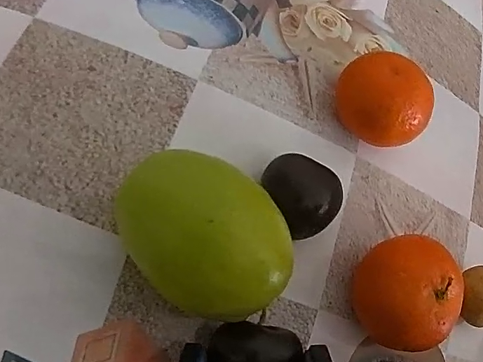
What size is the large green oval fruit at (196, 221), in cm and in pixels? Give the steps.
True span: about 4.9 cm
Opposite edges: (149, 156), (260, 311)
Span in pixels = sqrt((260 - 149)^2 + (311 - 156)^2) = 191 px
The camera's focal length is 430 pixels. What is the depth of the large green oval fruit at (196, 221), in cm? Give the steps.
Depth = focal length * true span / span in pixels = 430 * 4.9 / 191 = 11.0 cm
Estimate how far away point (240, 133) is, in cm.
14.5
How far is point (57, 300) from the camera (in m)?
0.116
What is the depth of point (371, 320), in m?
0.133
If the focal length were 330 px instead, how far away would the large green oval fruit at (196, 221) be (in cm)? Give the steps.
Depth = focal length * true span / span in pixels = 330 * 4.9 / 191 = 8.5 cm
